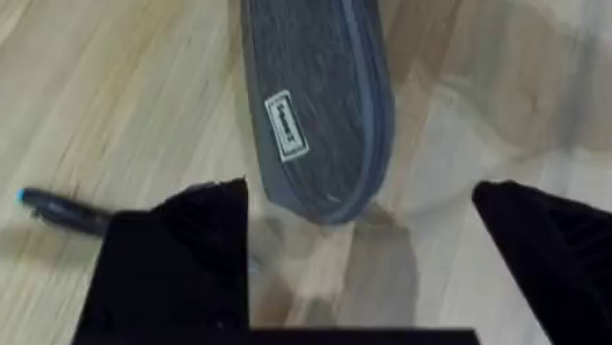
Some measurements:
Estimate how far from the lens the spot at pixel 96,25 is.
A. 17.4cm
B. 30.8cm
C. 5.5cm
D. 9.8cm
B
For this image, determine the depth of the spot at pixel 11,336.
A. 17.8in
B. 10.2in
B
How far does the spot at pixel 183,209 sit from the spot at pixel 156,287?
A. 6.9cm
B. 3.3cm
B
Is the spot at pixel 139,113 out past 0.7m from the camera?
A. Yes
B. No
B
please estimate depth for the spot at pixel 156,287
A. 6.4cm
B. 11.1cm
B
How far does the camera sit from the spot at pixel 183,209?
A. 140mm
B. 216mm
A
